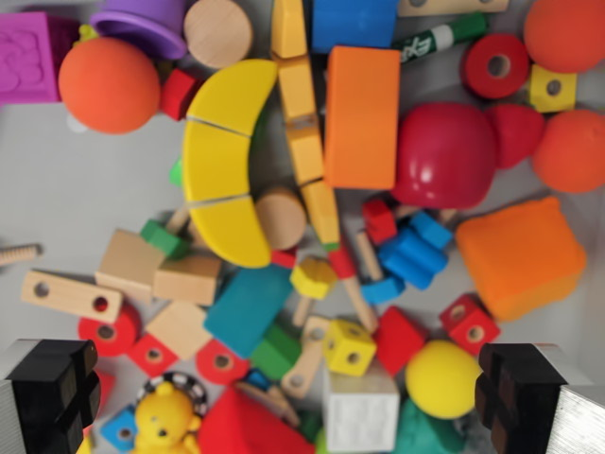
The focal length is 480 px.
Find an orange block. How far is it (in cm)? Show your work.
Location: (524, 255)
Endpoints: (473, 278), (573, 233)
Apparent size = sqrt((573 - 473)^2 + (278 - 233)^2) = 110 px
True size ≈ 8.2 cm
Distance = focal length * true size / apparent size = 480 * 8.2 / 110 = 35.8 cm
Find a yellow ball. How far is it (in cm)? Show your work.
Location: (441, 374)
Endpoints: (433, 416), (449, 342)
Apparent size = sqrt((449 - 433)^2 + (416 - 342)^2) = 76 px
True size ≈ 6.0 cm
Distance = focal length * true size / apparent size = 480 * 6.0 / 76 = 37.9 cm
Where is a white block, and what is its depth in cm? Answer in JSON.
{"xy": [360, 404], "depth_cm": 39.0}
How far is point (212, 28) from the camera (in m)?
0.31
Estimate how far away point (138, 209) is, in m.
0.39
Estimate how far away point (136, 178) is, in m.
0.38
